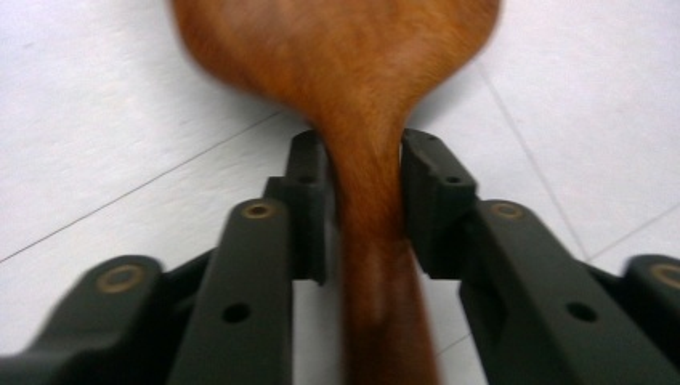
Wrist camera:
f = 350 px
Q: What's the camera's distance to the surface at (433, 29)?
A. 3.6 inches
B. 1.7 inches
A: A
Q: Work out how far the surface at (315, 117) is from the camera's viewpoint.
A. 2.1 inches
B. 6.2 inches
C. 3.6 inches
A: C
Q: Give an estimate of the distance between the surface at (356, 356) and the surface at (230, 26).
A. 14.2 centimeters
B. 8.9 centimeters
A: B
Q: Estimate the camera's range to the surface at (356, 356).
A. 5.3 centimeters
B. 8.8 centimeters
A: B
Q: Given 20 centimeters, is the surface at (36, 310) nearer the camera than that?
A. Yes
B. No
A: A
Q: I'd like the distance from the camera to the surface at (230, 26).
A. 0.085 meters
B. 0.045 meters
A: A
